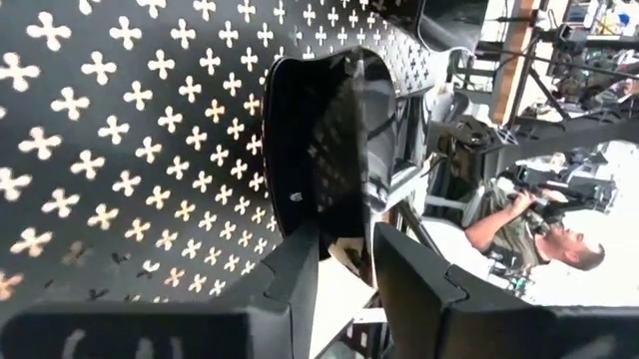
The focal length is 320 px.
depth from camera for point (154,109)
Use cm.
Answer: Approximately 9.4 cm
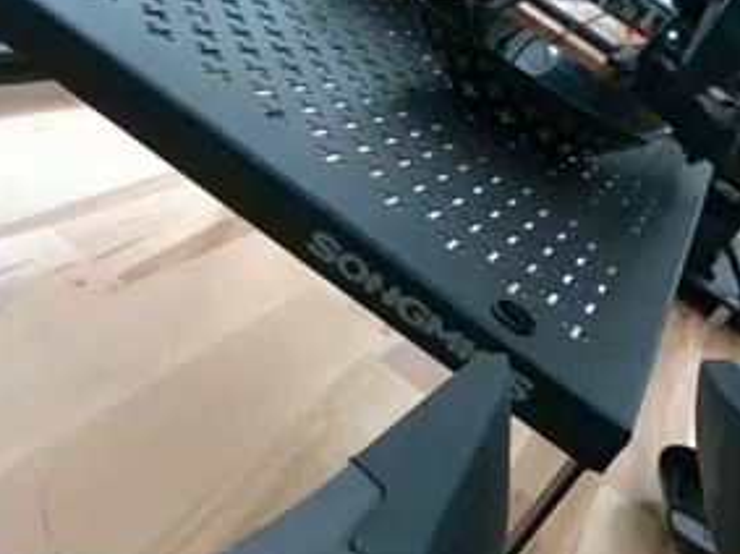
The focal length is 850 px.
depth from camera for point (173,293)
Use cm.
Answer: Approximately 39.2 cm
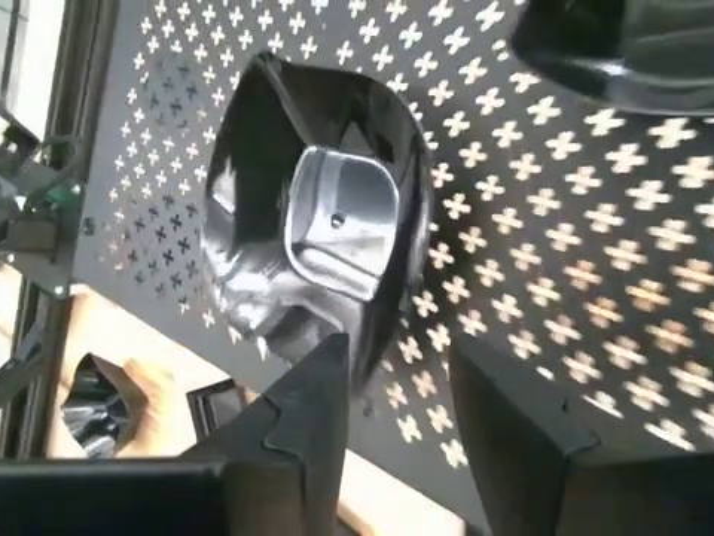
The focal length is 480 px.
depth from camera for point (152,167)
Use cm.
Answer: Approximately 21.7 cm
